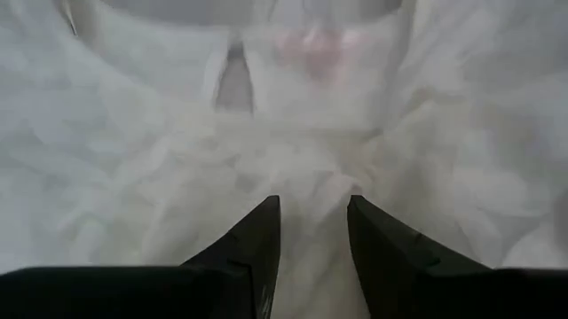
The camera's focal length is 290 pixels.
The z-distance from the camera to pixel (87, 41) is 15 centimetres.
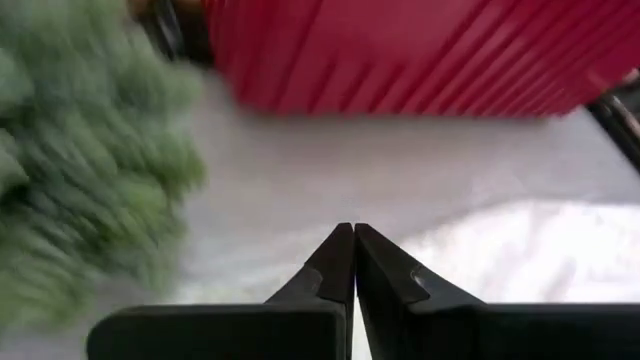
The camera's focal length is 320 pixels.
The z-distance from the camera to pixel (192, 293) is 19 centimetres.
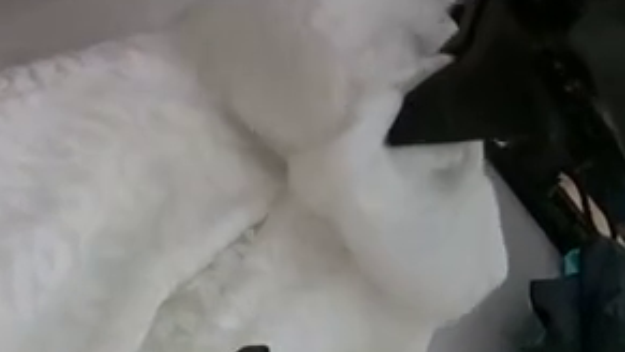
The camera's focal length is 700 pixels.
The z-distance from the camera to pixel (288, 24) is 31 centimetres.
